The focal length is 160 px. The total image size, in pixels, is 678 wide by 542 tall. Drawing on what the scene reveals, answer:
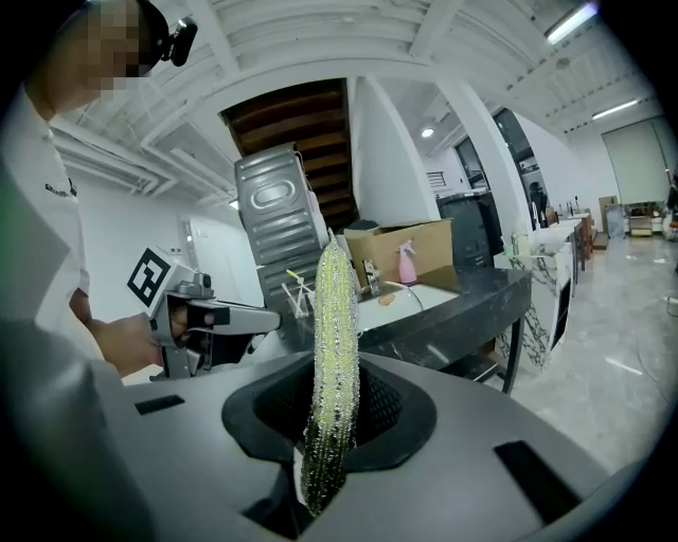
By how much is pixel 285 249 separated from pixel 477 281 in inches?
41.90

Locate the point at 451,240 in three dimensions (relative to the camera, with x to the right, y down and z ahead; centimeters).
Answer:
(68.7, -17.3, 83.8)

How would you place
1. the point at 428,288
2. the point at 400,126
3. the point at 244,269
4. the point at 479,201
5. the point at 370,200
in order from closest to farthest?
the point at 428,288 < the point at 400,126 < the point at 479,201 < the point at 370,200 < the point at 244,269

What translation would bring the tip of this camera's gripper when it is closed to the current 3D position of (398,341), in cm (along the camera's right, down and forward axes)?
(15.1, 11.7, 23.9)

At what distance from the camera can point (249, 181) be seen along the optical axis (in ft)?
3.21

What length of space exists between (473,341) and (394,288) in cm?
43.8

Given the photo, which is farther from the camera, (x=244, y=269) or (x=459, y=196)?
(x=244, y=269)

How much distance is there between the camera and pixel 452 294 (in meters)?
0.49

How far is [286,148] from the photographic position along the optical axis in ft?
3.24

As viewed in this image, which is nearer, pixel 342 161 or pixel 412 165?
pixel 412 165

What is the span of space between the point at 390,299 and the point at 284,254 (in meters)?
0.75

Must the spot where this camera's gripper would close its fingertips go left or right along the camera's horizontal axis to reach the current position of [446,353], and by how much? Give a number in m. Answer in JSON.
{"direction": "right", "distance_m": 0.303}

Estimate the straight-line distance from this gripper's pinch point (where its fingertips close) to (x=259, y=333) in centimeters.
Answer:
10.8

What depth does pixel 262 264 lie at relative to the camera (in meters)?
1.04

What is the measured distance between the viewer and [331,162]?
74.37 inches

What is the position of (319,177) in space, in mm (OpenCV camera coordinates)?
(-267, -1342, 2131)

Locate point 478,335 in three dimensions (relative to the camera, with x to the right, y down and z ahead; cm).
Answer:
(41.4, 19.4, 36.2)

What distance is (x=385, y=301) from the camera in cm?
61.9

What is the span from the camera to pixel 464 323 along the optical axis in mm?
359

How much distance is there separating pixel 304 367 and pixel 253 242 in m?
1.12

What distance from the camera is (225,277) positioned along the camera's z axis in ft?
8.52

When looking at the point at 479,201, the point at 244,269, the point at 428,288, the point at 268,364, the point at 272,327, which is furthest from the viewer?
the point at 244,269

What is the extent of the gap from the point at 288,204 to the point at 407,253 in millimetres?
821

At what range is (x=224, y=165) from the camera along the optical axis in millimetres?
1657

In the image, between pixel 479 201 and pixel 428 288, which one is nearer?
pixel 428 288

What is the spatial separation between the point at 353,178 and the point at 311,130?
0.89m

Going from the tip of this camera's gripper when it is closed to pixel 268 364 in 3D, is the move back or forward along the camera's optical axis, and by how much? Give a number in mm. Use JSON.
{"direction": "back", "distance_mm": 25}
